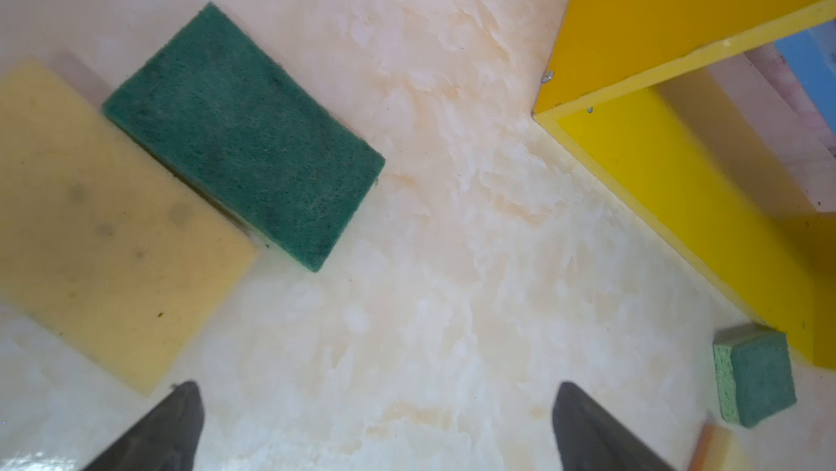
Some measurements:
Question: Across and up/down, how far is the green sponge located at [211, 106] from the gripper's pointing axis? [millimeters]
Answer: left by 73 millimeters; up by 49 millimeters

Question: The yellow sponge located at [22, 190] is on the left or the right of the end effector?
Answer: left

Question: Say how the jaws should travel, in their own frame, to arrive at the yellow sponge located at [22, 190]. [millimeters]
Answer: left by 130 millimeters; up by 30 millimeters; forward by 61 millimeters

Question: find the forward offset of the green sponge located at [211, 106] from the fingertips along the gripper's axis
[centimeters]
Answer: about 10.5 centimeters

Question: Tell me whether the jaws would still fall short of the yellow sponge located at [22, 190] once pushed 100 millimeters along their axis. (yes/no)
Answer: no

